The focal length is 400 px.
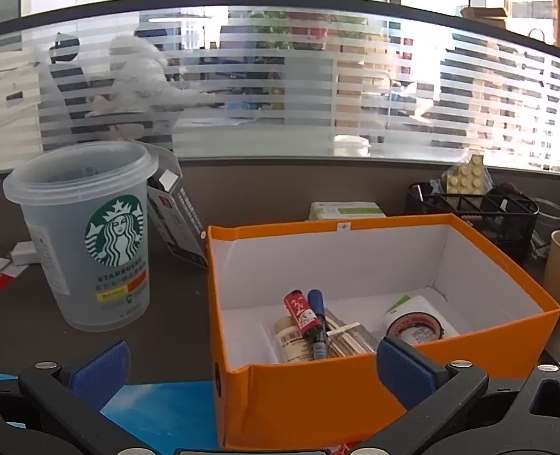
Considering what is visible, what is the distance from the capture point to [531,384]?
0.077 metres

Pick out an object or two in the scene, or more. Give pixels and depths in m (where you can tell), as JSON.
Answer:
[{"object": "orange box", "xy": [307, 389], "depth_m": 0.236}, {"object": "tape roll", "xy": [417, 322], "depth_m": 0.373}, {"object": "small bottle", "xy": [292, 338], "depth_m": 0.342}, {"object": "black mesh organiser", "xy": [475, 210]}]

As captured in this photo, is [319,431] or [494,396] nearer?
[494,396]

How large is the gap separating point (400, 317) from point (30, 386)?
13.90 inches

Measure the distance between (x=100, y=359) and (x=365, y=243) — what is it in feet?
1.184

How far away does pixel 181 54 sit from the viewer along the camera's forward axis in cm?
45.5

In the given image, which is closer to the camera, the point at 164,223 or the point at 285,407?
the point at 285,407

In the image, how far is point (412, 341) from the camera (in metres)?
0.364

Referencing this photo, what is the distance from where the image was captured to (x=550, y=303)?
0.288 metres

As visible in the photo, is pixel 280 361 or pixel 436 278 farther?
pixel 436 278

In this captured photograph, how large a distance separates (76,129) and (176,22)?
194 millimetres

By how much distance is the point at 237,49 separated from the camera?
0.462 metres

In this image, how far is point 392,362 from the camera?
121 millimetres

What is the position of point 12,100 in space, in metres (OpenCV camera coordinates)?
(-0.367, -0.182, 0.441)

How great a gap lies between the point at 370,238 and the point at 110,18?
41.4 centimetres

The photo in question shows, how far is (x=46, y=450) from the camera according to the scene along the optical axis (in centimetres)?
5.2

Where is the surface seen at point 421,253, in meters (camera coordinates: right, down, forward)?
(0.170, 0.030, 0.458)

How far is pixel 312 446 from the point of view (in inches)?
10.57
